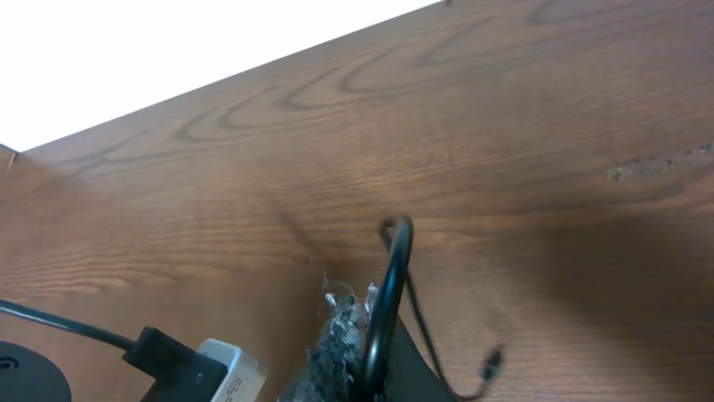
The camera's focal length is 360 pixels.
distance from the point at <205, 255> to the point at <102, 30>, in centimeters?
38.8
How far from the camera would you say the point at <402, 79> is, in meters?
0.446
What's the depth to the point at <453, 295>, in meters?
0.307
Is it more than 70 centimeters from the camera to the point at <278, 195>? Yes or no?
No
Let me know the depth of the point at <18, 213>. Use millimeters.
655
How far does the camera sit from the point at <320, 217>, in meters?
0.397
